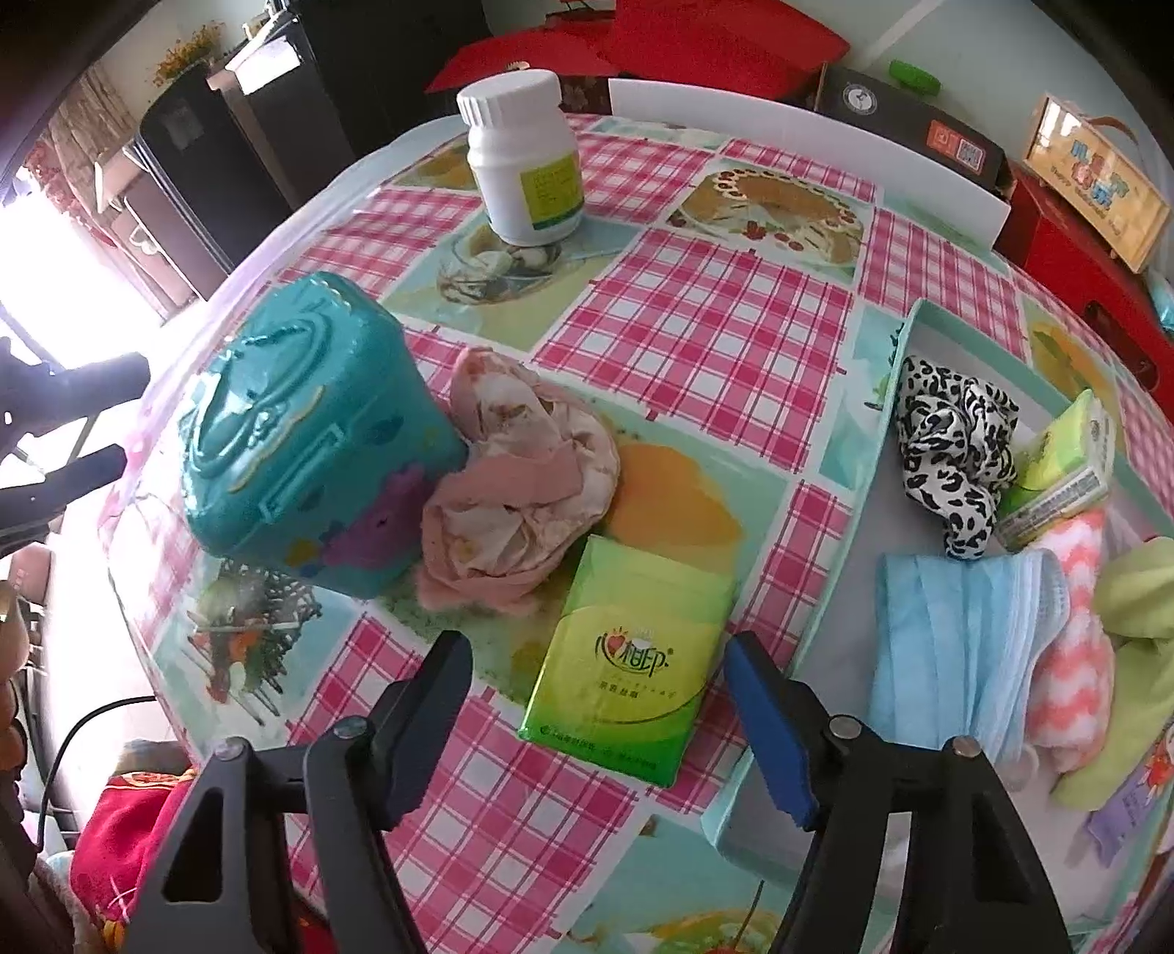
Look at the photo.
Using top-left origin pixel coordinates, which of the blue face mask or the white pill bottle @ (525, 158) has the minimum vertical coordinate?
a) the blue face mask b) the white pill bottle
b)
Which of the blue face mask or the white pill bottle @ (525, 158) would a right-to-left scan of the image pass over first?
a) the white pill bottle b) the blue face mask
b)
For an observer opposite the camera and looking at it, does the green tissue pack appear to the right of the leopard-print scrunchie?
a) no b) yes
b)
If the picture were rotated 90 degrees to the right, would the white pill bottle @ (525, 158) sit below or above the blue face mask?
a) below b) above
b)
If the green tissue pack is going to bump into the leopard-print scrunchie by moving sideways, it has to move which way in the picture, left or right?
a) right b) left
a)
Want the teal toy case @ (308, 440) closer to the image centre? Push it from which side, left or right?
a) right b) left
b)
